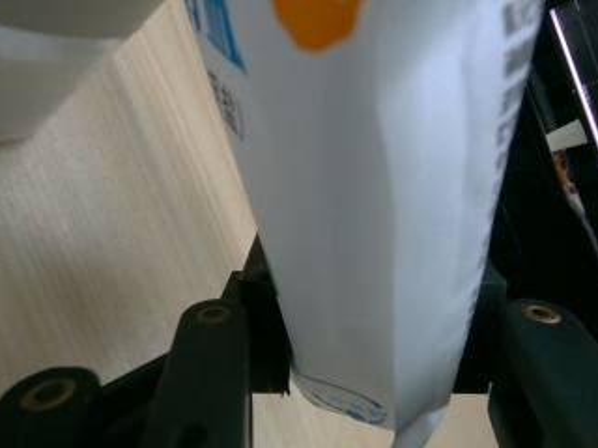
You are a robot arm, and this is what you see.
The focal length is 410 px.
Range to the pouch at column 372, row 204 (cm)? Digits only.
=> 4.9
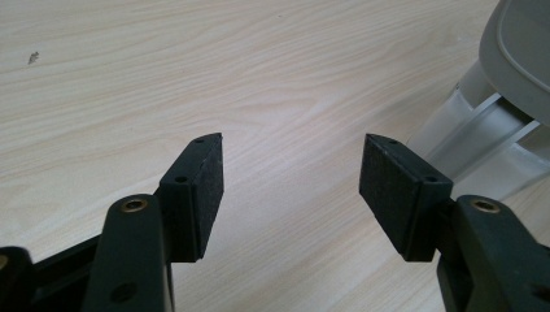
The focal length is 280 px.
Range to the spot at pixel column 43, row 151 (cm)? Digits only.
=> 18.3
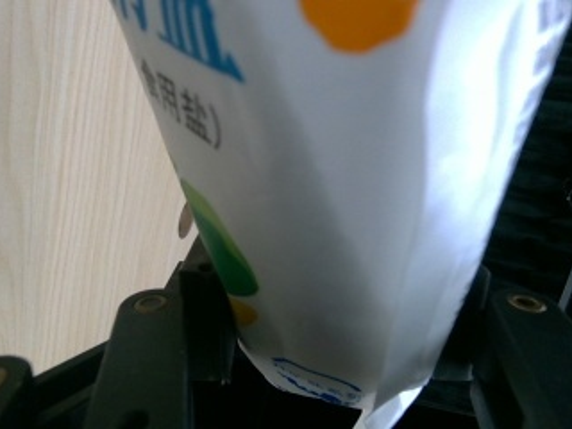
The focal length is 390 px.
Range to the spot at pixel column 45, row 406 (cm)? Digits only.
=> 6.3
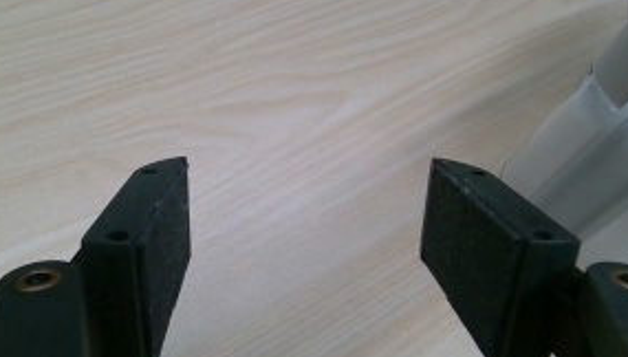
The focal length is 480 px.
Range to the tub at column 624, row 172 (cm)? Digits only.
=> 14.5
